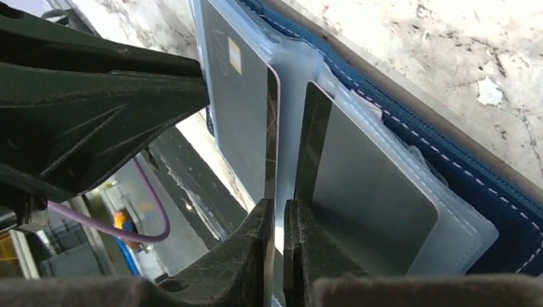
Looking through the camera, the point at x=459, y=178 is about 3.5 inches away.
Looking through the camera, the point at x=333, y=146 is about 4.7 inches away.
Looking through the camera, the point at x=141, y=166 is about 19.8 inches away.
Looking through the camera, the point at x=181, y=210 is about 15.4 inches away.
Looking through the camera, the point at x=352, y=241 is about 5.2 inches away.
